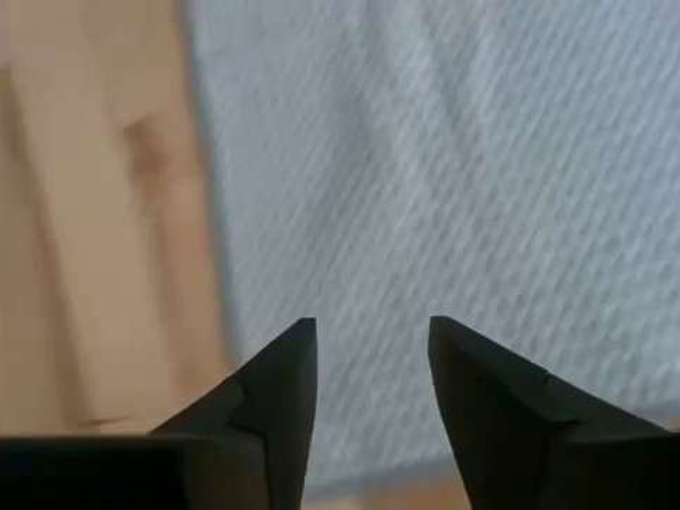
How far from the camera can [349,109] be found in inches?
6.86

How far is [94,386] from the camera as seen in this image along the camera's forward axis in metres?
0.18

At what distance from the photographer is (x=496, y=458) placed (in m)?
0.07

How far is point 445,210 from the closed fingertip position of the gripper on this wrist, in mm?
71

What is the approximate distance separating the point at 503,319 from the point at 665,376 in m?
0.05

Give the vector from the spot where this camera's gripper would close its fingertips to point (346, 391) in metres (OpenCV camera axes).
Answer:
(-0.006, 0.029, 0.053)

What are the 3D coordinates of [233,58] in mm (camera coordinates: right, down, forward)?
(-43, -79, 185)

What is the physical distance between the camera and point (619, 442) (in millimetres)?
46

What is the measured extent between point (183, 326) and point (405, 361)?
0.08m

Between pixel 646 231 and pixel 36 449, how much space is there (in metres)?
0.17

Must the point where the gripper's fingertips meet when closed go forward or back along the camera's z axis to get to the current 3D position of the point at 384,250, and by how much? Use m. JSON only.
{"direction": "forward", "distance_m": 0.056}

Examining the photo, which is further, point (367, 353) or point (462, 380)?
point (367, 353)

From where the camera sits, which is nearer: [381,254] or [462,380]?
[462,380]

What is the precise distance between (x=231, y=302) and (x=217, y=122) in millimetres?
72

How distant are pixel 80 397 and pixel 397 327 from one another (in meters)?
0.13

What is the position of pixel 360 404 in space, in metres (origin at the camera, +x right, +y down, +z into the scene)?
(0.007, 0.052, 0.161)

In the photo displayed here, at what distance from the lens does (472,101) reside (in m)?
0.17

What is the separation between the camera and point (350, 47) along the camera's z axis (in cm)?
17.6

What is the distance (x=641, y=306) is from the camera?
15.0 cm

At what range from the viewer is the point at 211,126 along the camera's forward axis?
0.18 meters

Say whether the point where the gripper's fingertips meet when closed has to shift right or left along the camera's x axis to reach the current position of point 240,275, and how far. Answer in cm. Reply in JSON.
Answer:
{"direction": "left", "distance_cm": 4.6}

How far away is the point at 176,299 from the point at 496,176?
0.415 feet

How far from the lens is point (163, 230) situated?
0.18m

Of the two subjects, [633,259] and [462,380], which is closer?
[462,380]

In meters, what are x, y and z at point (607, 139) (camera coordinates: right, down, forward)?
(0.089, -0.039, 0.155)
